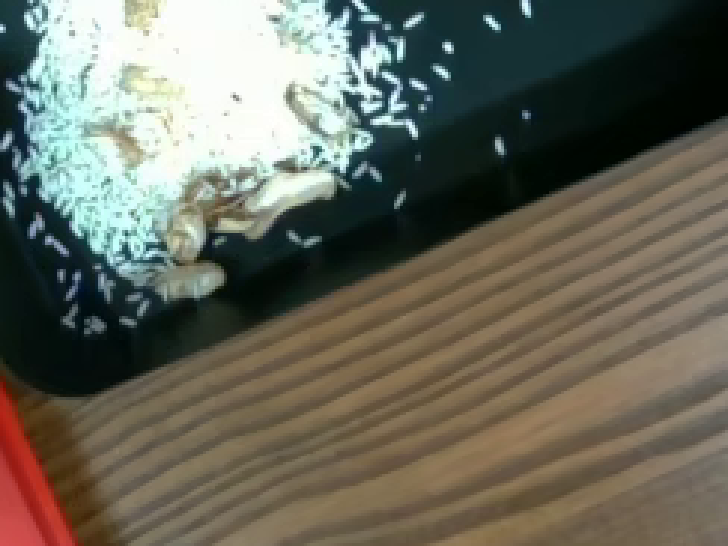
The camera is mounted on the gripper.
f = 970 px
Input: How far from the camera would you say pixel column 186, row 487 is, in inches?
Output: 13.1
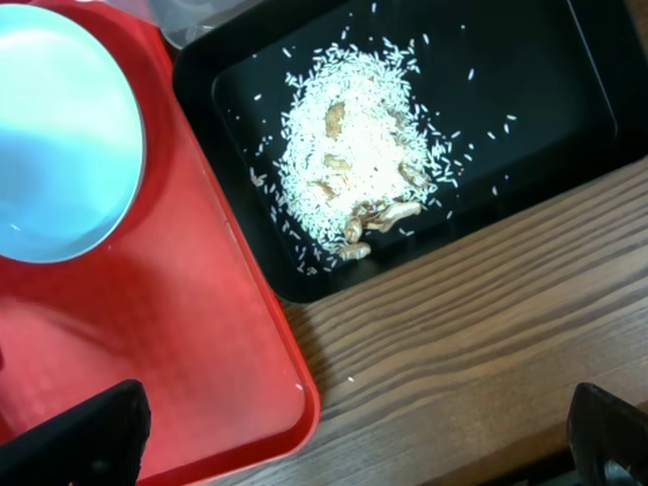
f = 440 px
Input: How far from the camera would you say pixel column 479, row 466 is, in inches?
Output: 13.3
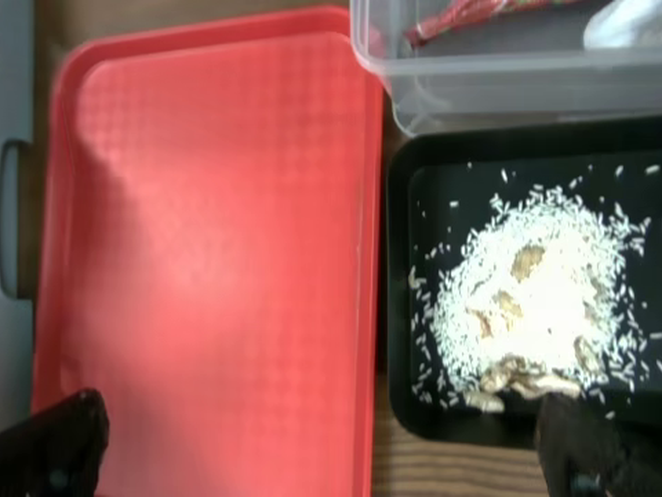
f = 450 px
Input: How far from the camera would you say pixel column 0, row 475 is, in inches?
Output: 2.5
